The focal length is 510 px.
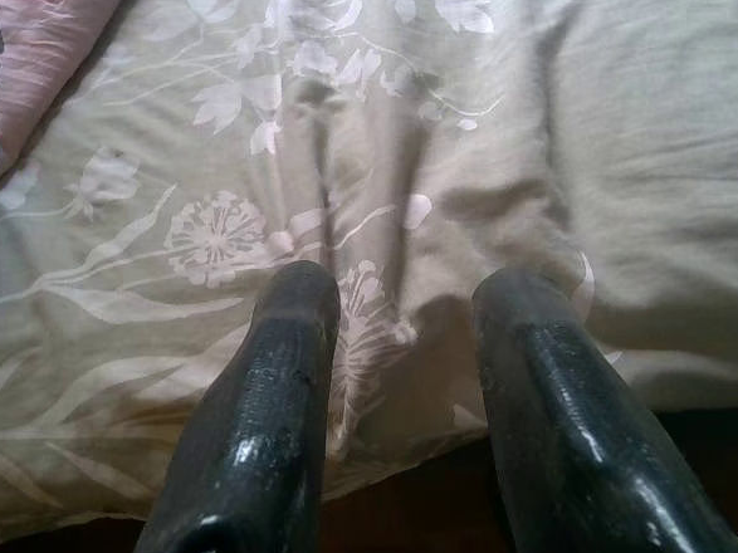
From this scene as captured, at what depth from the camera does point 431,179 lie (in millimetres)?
270

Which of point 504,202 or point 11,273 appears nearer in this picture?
point 504,202

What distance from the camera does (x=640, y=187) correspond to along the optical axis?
25.7 cm

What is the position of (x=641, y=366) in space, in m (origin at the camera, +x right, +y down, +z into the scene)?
(0.135, 0.045, 0.252)

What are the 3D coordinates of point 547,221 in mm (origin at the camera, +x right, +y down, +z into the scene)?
(90, -28, 258)

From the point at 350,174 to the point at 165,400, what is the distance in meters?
0.152

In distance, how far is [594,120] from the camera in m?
0.274

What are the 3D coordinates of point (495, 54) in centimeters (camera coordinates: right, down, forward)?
(7.5, -13.1, 29.6)

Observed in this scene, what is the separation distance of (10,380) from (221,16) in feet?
0.856

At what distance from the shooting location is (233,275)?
0.268 m

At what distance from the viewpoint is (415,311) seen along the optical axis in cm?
24.2

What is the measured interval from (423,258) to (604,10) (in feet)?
0.637

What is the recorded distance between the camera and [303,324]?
0.073 m

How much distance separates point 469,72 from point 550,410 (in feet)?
0.890

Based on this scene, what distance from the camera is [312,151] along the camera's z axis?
286 millimetres

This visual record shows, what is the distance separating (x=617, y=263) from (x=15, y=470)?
33.5cm

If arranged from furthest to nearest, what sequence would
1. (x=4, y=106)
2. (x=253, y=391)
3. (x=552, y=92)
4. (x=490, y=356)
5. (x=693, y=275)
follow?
(x=4, y=106), (x=552, y=92), (x=693, y=275), (x=490, y=356), (x=253, y=391)

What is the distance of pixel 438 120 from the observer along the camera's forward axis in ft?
0.934

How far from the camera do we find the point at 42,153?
0.320m

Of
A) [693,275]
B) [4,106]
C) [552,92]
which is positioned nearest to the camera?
[693,275]

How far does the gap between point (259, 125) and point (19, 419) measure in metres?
0.210

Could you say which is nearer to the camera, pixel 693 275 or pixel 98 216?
pixel 693 275

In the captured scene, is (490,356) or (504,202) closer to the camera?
(490,356)
